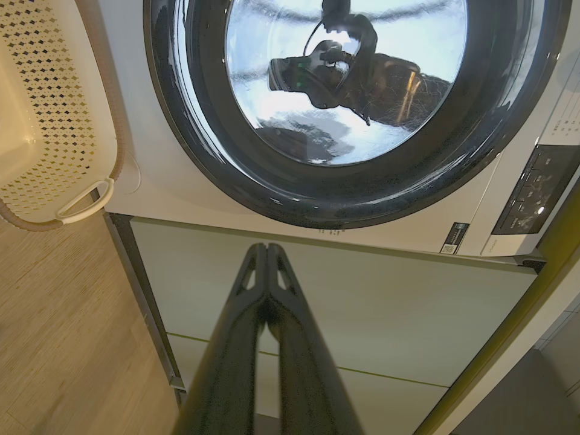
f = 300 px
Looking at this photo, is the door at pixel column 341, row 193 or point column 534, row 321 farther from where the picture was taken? Point column 534, row 321.
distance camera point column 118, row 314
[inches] 29.1 inches.
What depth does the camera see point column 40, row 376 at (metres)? 0.514 metres.
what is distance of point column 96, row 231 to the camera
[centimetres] 62.5 centimetres.
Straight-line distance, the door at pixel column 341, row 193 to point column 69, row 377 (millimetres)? 680 millimetres.
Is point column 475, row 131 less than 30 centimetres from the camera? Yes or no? No.
